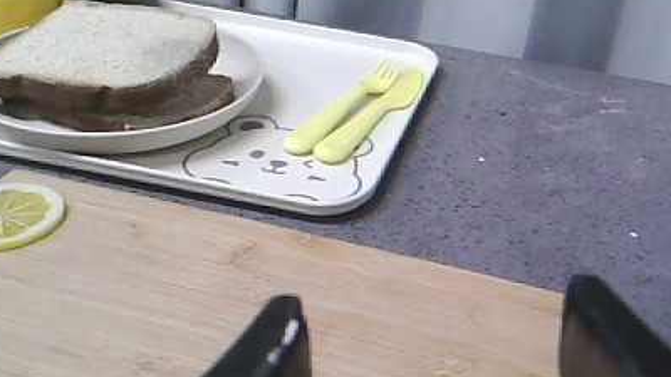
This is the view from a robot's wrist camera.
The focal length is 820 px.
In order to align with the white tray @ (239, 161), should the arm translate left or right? left
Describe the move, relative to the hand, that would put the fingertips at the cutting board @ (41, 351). left: 17.1 cm; down: 14.9 cm; forward: 20.4 cm
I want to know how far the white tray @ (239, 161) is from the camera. 53.7 cm
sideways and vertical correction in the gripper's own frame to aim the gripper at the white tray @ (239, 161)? left: 12.7 cm; down: 14.2 cm
